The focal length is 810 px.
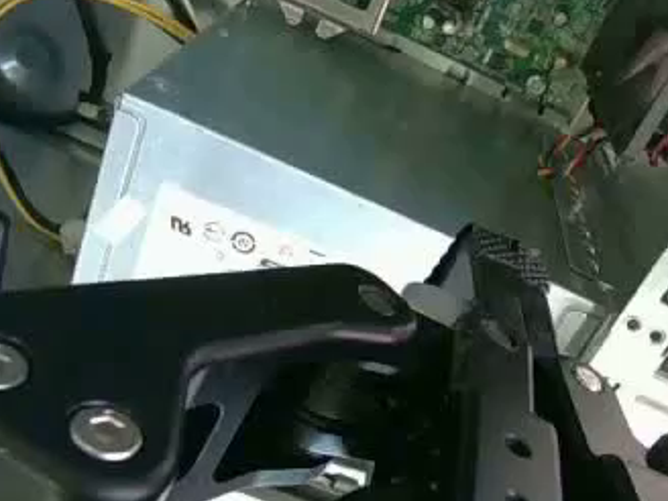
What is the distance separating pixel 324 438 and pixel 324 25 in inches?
8.89

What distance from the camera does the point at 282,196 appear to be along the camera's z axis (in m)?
0.22

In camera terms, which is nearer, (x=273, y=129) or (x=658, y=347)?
(x=658, y=347)

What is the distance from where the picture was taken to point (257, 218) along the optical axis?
0.22m

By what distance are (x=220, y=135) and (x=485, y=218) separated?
0.253ft

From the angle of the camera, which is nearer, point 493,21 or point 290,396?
point 290,396

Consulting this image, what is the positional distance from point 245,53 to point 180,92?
0.157 feet

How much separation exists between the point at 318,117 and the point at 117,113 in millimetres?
60

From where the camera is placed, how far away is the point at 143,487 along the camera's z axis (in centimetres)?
7.2

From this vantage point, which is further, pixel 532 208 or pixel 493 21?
pixel 493 21

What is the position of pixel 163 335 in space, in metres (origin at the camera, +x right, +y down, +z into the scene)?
(-0.019, 0.010, 0.093)

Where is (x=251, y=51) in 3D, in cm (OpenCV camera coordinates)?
(-2.6, -6.3, 27.1)

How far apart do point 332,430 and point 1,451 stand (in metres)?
0.05

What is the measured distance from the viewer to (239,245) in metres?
0.23

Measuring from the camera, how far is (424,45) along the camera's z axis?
331 mm

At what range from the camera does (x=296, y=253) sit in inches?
8.82

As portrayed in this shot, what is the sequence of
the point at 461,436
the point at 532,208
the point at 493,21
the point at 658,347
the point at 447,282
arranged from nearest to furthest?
the point at 461,436 → the point at 447,282 → the point at 658,347 → the point at 532,208 → the point at 493,21

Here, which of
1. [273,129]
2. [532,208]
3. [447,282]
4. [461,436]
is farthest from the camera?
[532,208]

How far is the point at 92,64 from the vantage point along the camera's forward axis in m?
0.37

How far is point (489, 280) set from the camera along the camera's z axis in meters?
0.15

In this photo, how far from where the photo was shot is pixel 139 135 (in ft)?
0.71

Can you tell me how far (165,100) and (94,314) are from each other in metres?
0.13

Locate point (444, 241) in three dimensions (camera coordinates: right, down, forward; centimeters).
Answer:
(3.0, -0.2, 21.5)
